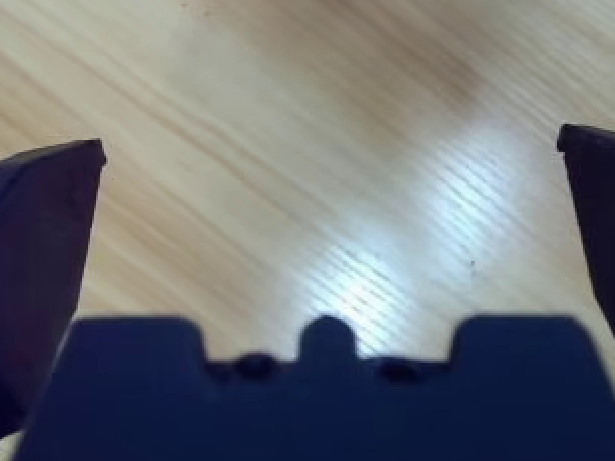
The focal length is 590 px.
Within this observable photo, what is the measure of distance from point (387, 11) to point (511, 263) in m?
0.12

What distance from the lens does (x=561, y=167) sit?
237 mm

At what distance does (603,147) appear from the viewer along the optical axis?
10.1 centimetres

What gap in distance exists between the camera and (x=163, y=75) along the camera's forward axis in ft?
0.82

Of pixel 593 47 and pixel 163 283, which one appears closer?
pixel 593 47

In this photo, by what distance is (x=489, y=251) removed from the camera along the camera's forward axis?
0.25 meters

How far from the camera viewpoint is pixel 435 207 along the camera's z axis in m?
0.25

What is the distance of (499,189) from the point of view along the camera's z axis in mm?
242

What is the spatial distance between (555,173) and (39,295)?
204mm

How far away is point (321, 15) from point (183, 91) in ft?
0.22

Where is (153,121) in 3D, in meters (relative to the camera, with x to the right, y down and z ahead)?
(-0.067, -0.047, 0.256)

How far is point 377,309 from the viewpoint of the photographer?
26.2cm

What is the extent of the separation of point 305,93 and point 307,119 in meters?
0.01

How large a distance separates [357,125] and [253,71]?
49 mm

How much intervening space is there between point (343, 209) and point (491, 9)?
10.1 centimetres

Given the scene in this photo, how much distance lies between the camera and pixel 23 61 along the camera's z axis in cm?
25.8

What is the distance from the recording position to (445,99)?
0.24 m

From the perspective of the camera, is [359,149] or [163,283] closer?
[359,149]

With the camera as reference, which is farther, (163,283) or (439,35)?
(163,283)

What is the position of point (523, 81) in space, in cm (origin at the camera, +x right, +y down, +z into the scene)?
(8.6, -5.9, 23.0)

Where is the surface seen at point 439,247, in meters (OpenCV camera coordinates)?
(0.056, 0.007, 0.252)
